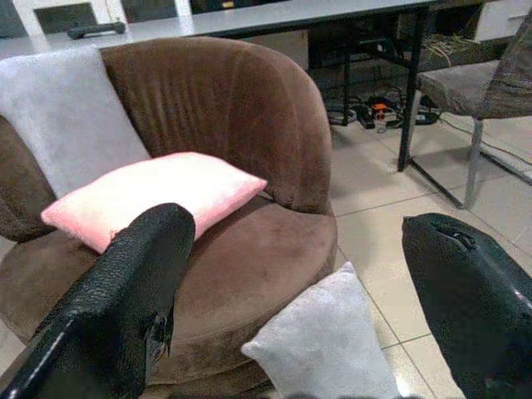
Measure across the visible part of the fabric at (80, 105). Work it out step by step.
True span ≈ 23.1 cm
Endpoints: (20, 135), (114, 90)
Span in pixels = sqrt((114 - 20)^2 + (135 - 90)^2) = 104 px
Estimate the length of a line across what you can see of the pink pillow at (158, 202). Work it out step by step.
True span ≈ 42.4 cm
Endpoints: (55, 226), (260, 179)
Span in pixels = sqrt((260 - 55)^2 + (226 - 179)^2) = 210 px
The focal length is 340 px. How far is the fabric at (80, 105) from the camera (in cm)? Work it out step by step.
Distance from the camera = focal length * true span / span in pixels = 340 * 23.1 / 104 = 75.5 cm
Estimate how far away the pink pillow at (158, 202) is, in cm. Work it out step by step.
Distance from the camera = focal length * true span / span in pixels = 340 * 42.4 / 210 = 68.6 cm
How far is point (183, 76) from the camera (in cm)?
92.2
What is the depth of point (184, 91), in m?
0.924
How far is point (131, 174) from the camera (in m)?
0.738
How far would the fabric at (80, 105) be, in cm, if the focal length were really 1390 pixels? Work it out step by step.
Distance from the camera = focal length * true span / span in pixels = 1390 * 23.1 / 104 = 308.7 cm
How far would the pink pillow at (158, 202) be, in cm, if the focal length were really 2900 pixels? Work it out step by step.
Distance from the camera = focal length * true span / span in pixels = 2900 * 42.4 / 210 = 585.5 cm
